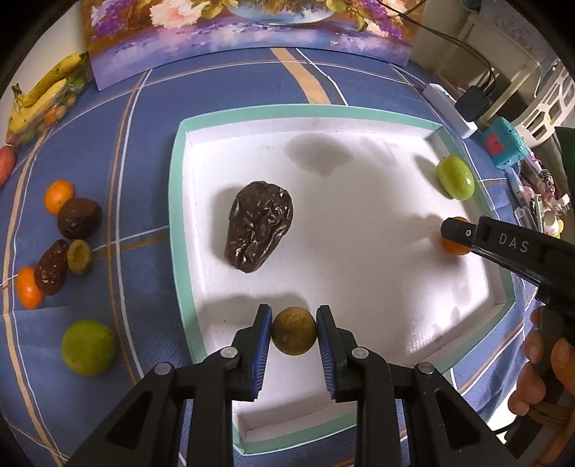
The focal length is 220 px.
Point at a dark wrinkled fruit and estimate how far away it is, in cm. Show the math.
Position in the image: (262, 209)
Edge pixels: (235, 267), (276, 185)
Span in the image = √((276 - 235)² + (267 - 185)²) = 92 px
Real span ≈ 5.3 cm
Distance from the camera = focal length × real span / span in the image = 220 × 5.3 / 92 = 12.7 cm
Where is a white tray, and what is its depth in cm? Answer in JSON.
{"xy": [362, 250], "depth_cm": 15.7}
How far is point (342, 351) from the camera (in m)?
0.076
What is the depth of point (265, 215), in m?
0.121
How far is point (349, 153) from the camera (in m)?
0.183
